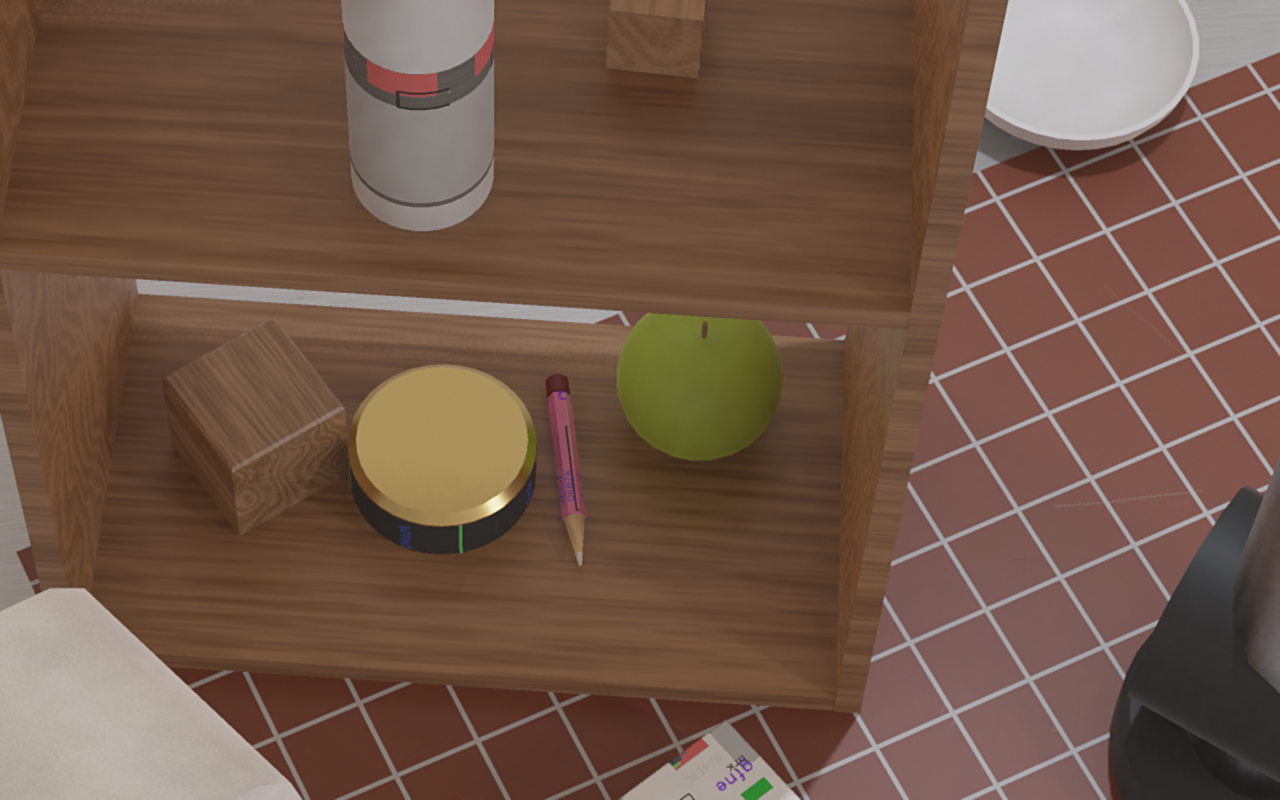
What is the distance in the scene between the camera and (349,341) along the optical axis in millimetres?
1586

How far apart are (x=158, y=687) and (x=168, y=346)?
1.733 ft

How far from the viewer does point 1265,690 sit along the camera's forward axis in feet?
4.51

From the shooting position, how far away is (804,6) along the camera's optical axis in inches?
51.46

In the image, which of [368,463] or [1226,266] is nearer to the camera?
[368,463]

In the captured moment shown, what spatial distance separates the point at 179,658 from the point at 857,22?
0.43 metres

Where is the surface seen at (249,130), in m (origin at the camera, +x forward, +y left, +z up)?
(1.266, 0.146, 0.101)

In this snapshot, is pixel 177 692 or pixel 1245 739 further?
pixel 1245 739

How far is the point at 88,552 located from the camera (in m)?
1.50

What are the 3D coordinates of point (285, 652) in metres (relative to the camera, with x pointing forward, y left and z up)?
(1.498, 0.157, -0.112)

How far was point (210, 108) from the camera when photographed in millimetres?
1270

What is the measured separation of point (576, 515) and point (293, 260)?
32.6cm

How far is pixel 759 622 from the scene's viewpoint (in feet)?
4.97

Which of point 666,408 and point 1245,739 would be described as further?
point 666,408

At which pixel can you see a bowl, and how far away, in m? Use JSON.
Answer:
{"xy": [1091, 69], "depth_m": 1.698}

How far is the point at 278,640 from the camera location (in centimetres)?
150.1

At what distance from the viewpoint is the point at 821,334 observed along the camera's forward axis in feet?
5.29
